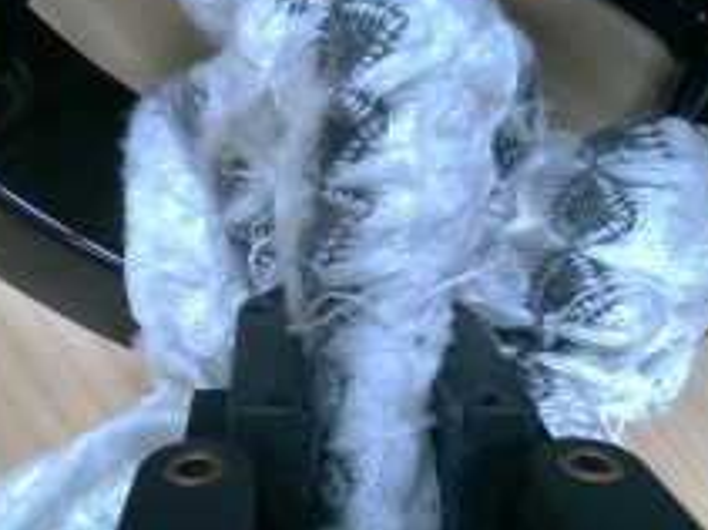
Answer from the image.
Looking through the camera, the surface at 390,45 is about 82 millimetres away.
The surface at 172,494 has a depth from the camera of 62 millimetres.
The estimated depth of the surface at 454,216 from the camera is 84 millimetres.
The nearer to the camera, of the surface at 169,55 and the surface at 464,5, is the surface at 464,5.
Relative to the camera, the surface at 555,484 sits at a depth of 66 millimetres.
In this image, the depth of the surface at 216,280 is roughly 91 millimetres.
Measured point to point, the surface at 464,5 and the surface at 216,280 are 44 millimetres apart.
